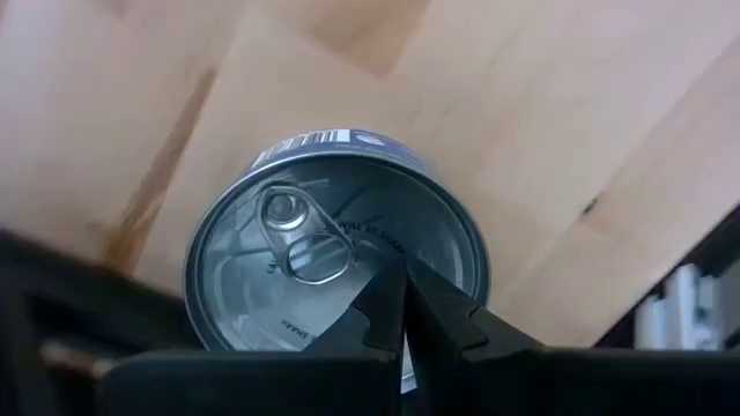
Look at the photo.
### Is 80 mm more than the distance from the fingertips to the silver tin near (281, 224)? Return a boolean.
true

